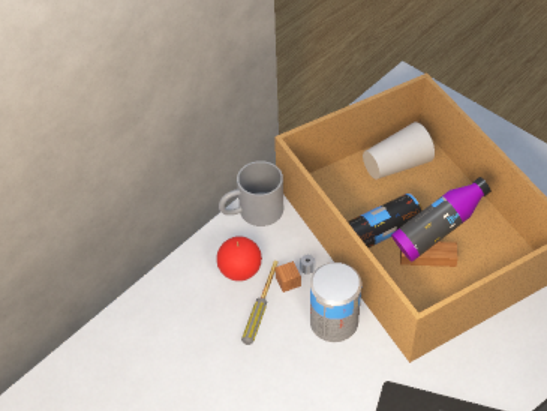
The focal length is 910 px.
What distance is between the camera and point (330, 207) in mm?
1366

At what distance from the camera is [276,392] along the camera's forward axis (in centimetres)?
130.9

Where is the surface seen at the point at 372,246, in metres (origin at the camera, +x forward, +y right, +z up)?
(1.462, 0.160, -0.067)

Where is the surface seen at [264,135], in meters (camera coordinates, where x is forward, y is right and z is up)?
(2.213, -0.021, 0.169)

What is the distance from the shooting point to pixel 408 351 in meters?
1.316

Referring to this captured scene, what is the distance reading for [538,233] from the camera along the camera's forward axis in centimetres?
141.4

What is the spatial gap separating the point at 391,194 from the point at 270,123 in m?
0.727

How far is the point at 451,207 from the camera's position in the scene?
137.4 centimetres

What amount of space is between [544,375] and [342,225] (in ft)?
1.221

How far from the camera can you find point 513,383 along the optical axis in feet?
4.273

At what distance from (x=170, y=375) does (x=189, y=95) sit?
73.4cm

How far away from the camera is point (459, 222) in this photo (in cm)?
138.3

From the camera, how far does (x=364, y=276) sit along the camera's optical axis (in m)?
1.351
